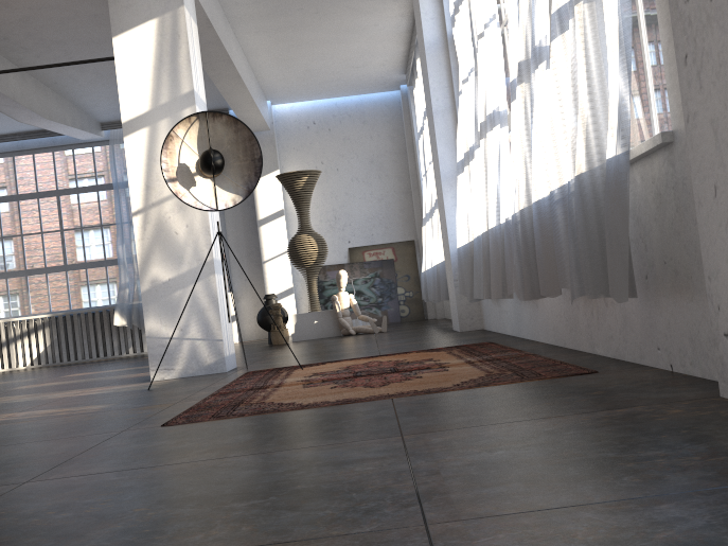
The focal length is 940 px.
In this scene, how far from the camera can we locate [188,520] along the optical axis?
1930 mm

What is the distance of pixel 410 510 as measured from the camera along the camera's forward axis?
1.76 meters

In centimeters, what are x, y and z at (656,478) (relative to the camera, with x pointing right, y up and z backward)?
(56, -39, -177)

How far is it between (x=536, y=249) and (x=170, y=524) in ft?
10.6

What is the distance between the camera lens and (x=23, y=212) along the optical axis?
639 inches

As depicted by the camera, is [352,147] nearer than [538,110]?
No

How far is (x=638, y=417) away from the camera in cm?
254

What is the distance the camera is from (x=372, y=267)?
1611 centimetres

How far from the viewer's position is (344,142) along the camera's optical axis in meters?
16.3

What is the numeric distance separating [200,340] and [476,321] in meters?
3.16

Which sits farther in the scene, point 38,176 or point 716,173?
point 38,176

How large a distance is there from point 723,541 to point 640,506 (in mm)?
259

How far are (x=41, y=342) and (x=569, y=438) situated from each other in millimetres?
14748

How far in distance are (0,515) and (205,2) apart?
7.93 m

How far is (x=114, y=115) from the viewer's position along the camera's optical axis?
50.8 feet

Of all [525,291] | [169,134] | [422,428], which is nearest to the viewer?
[422,428]

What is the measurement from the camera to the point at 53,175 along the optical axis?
53.3 feet

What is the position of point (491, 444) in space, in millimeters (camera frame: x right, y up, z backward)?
(325, -438, -2390)

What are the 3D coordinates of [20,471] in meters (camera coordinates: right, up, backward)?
(-1.09, -0.63, -3.00)

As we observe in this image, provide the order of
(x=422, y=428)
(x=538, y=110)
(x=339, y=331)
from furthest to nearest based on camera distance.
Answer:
(x=339, y=331)
(x=538, y=110)
(x=422, y=428)

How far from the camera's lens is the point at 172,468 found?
8.76 feet

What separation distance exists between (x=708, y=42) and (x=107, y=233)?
14700 mm

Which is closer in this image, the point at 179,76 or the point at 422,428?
the point at 422,428
